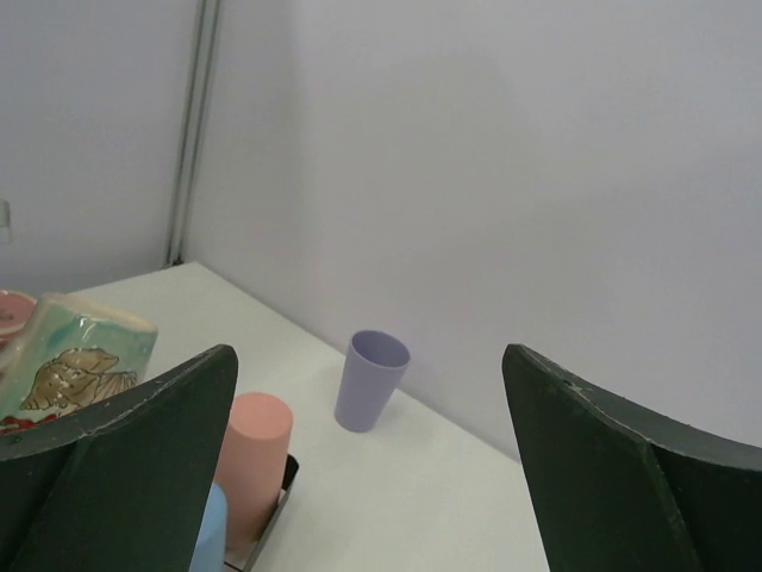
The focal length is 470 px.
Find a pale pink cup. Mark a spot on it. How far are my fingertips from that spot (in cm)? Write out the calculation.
Where the fingertips would meet: pixel (369, 353), depth: about 14.9 cm
Pale pink cup: pixel (255, 443), depth: about 39.9 cm
Forward = object depth - fingertip depth = 39.9 - 14.9 = 25.0 cm
Right of the fingertips: about -10.4 cm
Down from the fingertips: about 11.2 cm
Total distance = sqrt(forward^2 + right^2 + down^2) = sqrt(25.0^2 + (-10.4)^2 + 11.2^2) = 29.3 cm
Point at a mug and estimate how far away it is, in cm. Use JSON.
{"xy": [80, 350], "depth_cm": 27.5}
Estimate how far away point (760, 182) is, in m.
0.512
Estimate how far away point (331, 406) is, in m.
0.695
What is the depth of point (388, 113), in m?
0.686
